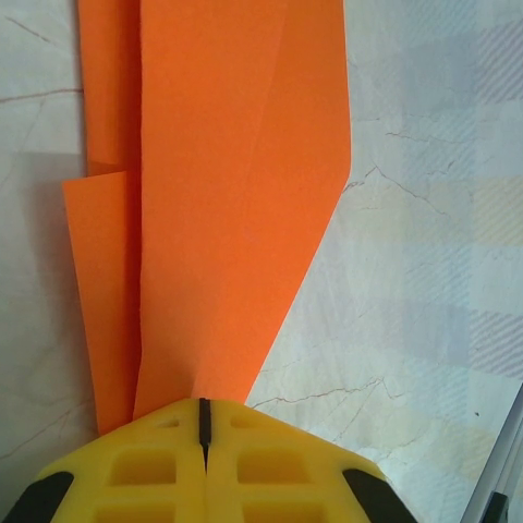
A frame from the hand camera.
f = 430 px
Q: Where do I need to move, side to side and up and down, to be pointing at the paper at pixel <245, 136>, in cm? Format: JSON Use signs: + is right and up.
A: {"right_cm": 0.9, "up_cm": 5.6}
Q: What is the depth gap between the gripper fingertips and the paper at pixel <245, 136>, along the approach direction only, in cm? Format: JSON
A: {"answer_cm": 3.1}
